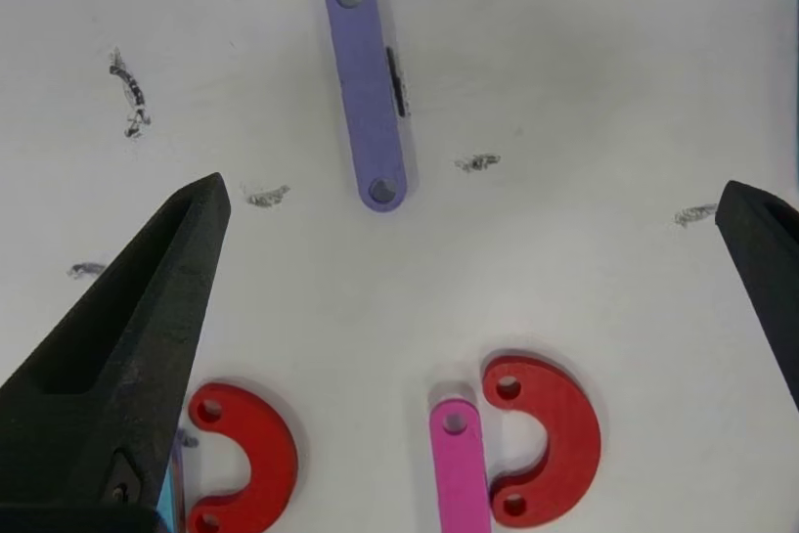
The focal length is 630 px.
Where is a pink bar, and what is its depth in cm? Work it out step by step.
Pixel: (453, 419)
Endpoints: (436, 483), (486, 477)
Apparent span = √((486 − 436)² + (483 − 477)²) = 50 px
Actual span ≈ 2.0 cm
Depth = focal length × actual span ÷ apparent span = 630 × 2.0 ÷ 50 = 25.2 cm
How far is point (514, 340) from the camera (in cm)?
25.0
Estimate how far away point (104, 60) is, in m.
0.240
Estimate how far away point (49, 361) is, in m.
0.079
